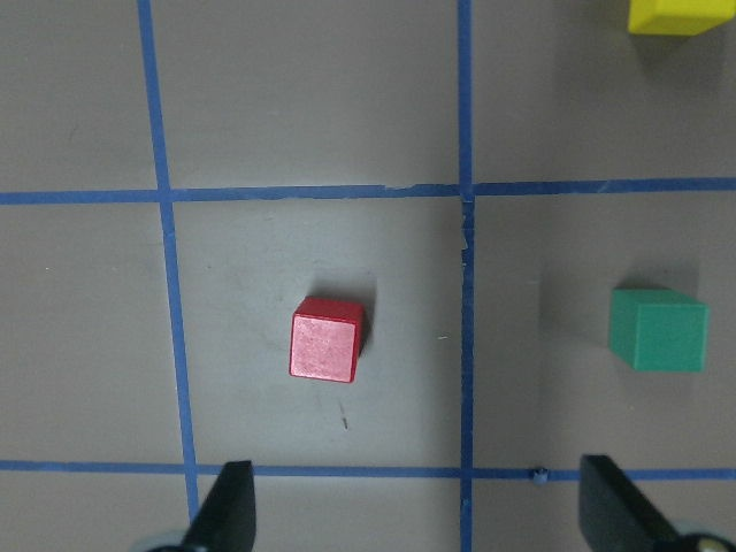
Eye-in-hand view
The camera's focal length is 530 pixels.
Question: Is the green block near (658, 324) left or right of the robot hand?
Answer: I'm going with right.

Question: I need the approach-axis distance from the fingertips to the green block near (658, 324).
Answer: Looks like 21.6 cm.

Question: Which direction and how far sideways to align the fingertips with the yellow block near (683, 20)?
Answer: Around 18.9 cm right.

